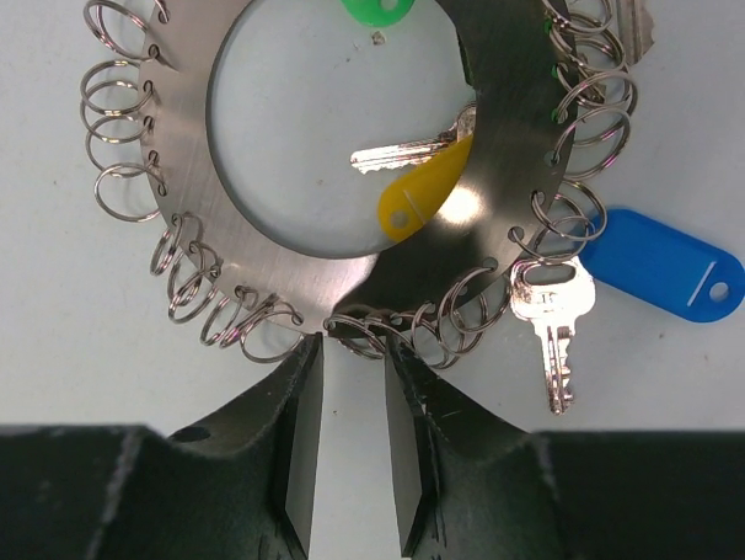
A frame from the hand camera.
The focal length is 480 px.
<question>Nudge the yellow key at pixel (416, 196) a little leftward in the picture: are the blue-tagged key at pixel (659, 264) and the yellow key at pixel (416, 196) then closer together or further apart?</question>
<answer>Further apart</answer>
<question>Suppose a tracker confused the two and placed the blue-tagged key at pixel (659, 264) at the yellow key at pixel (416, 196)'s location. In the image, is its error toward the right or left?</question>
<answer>Left</answer>
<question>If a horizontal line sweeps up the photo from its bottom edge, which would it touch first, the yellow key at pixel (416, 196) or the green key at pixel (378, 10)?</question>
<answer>The yellow key</answer>
